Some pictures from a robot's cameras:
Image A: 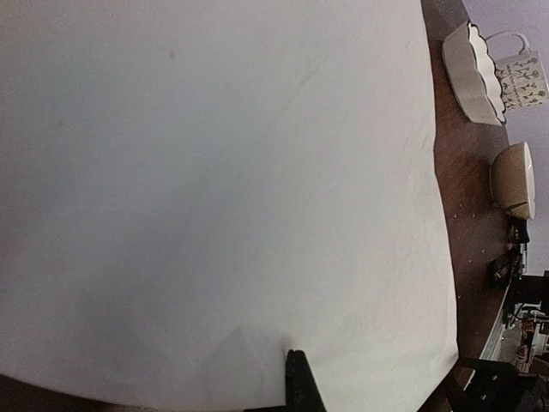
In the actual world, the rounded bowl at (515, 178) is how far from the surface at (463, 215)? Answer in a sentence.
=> They're about 13 cm apart.
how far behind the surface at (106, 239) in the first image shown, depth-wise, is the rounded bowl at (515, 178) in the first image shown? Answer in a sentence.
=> The rounded bowl at (515, 178) in the first image shown is farther by 22 cm.
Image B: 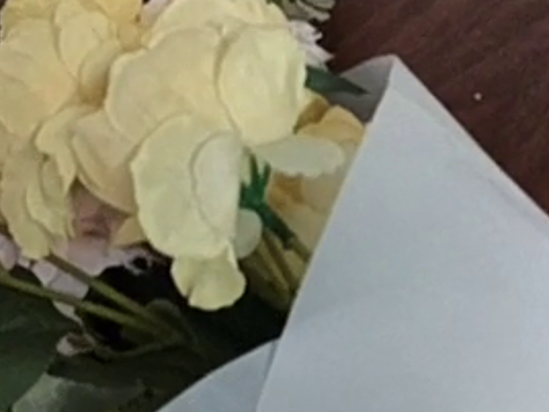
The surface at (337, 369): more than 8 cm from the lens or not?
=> Yep.
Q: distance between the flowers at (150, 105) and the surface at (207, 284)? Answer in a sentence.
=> I get 4 cm.
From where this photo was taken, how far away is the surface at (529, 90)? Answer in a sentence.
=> The surface at (529, 90) sits about 24 cm away.
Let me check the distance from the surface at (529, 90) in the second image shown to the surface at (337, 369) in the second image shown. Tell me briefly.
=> 16 cm
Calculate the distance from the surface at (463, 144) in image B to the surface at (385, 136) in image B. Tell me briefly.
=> roughly 2 cm
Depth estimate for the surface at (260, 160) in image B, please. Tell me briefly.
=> Estimated at 14 cm.
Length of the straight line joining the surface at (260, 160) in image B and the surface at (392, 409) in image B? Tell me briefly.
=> approx 6 cm
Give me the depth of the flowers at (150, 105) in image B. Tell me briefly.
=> Somewhere near 14 cm.
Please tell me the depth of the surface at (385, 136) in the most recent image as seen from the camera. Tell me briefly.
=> 15 cm or so.
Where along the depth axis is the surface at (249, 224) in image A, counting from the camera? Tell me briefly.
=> About 11 cm.
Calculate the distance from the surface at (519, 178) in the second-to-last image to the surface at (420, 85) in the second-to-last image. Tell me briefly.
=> Roughly 22 cm.
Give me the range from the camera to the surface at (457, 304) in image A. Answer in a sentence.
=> It's about 27 cm away.
